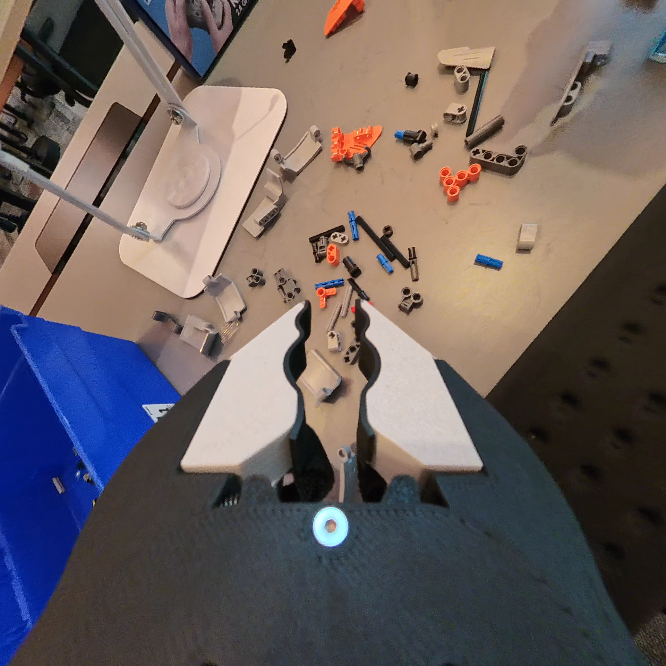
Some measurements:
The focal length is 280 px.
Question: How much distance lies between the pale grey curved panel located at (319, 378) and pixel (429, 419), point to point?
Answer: Approx. 14.1 centimetres

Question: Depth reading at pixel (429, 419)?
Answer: Approx. 7.3 centimetres

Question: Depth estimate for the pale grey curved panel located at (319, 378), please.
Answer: Approx. 20.9 centimetres

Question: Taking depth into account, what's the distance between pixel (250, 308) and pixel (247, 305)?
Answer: Approx. 0.5 centimetres

